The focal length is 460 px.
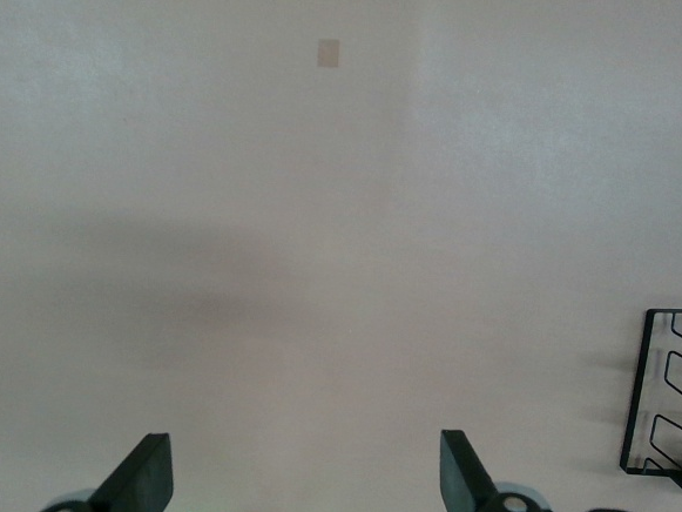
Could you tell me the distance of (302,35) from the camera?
51.4 centimetres

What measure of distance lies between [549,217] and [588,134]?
0.102 m

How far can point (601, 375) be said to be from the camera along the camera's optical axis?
1.894 ft

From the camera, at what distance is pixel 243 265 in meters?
0.566

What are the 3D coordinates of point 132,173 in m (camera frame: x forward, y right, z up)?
(0.549, -0.253, 0.100)

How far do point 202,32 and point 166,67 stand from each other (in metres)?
0.058

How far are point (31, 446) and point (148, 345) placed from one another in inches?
9.36

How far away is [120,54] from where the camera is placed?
0.524 m

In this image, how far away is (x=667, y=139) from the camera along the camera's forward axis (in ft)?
1.717

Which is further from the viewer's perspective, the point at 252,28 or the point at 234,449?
the point at 234,449

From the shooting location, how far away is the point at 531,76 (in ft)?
1.691

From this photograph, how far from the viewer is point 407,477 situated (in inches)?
24.03

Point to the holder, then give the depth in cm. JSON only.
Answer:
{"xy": [667, 392], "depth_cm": 57.8}

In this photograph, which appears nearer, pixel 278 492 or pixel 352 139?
pixel 352 139

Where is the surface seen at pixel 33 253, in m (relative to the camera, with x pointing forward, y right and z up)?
(0.570, -0.391, 0.004)

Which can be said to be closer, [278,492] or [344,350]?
[344,350]

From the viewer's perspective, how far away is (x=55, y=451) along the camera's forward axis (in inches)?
24.44

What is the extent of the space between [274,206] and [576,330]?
407mm
